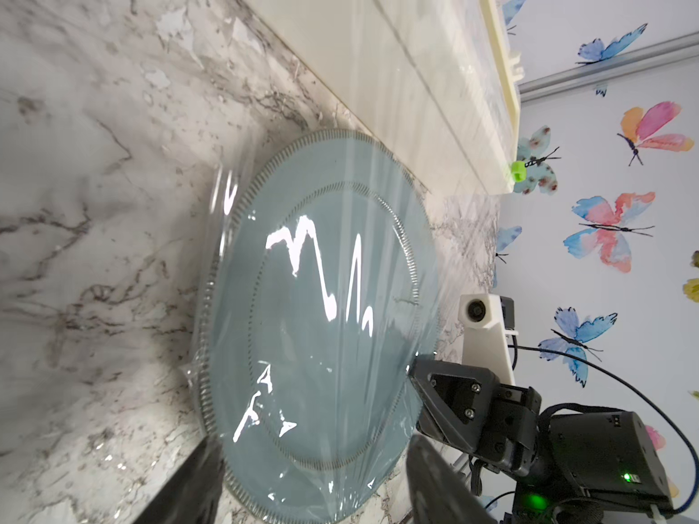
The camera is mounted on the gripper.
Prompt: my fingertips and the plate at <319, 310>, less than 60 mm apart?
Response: No.

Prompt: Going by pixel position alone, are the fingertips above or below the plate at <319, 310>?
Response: Below.

